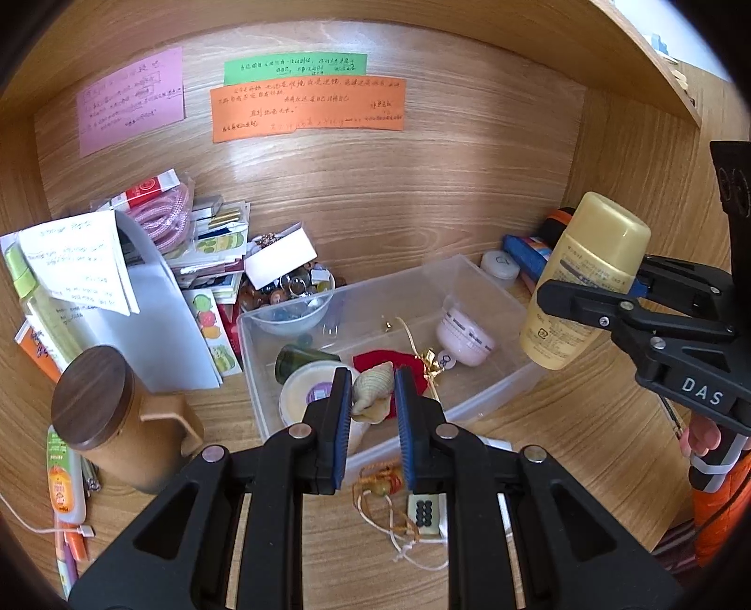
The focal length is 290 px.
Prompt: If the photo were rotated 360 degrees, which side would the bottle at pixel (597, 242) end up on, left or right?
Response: right

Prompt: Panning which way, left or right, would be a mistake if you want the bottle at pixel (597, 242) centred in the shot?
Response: left

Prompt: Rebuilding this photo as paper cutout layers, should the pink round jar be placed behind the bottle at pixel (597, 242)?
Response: yes

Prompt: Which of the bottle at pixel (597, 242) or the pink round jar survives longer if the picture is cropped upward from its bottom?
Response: the bottle

